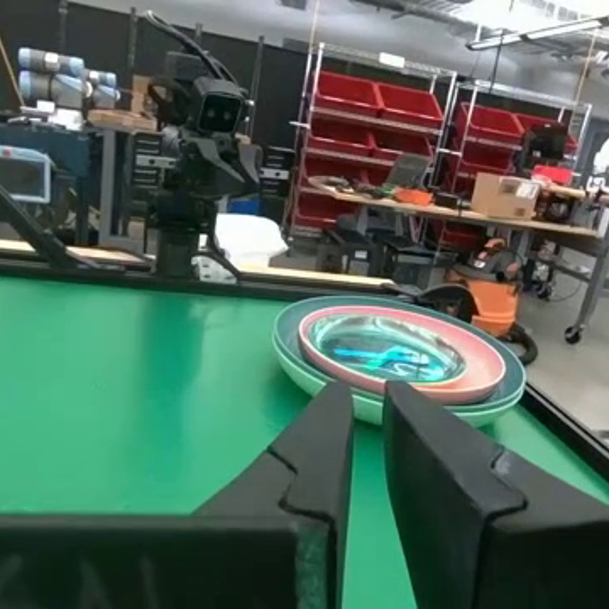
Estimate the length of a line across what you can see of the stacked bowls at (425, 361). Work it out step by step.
Real size ~ 24.4 cm
Edge pixels: (275, 357), (521, 365)
Apparent size = sqrt((521 - 275)**2 + (365 - 357)**2) = 246 px
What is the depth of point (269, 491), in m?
0.063
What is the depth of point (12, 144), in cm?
258.8
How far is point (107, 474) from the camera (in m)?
0.359
